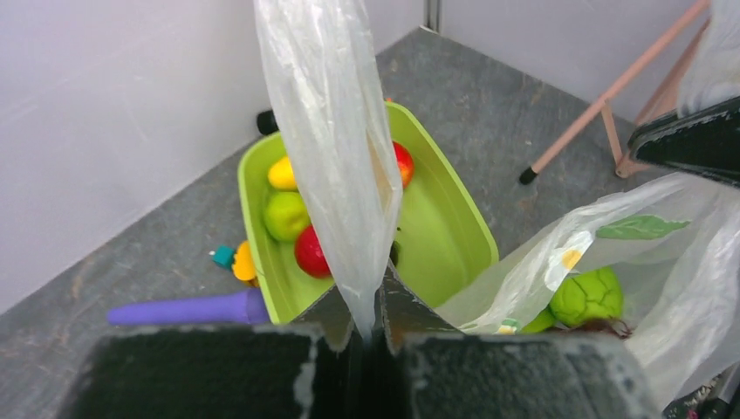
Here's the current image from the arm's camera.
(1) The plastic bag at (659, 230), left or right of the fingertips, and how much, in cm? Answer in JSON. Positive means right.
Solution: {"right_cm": 15.9}
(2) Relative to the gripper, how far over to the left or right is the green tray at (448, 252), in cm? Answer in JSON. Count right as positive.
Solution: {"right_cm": 10.3}
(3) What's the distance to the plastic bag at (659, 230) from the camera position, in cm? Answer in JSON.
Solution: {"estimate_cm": 20.7}
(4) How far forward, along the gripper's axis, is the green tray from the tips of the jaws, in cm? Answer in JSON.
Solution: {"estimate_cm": 21.1}
